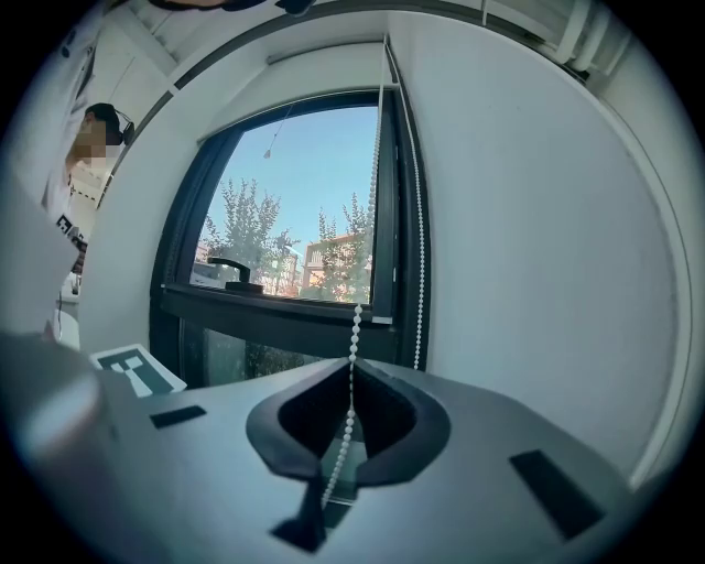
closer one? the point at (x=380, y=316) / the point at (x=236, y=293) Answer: the point at (x=380, y=316)
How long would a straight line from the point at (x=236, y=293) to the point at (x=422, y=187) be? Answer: about 0.43m
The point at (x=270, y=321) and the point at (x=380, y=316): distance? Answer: about 0.21m
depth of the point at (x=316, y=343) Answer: about 0.28m
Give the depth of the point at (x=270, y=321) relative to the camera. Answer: about 0.30m
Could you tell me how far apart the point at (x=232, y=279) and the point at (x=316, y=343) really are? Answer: about 0.27m
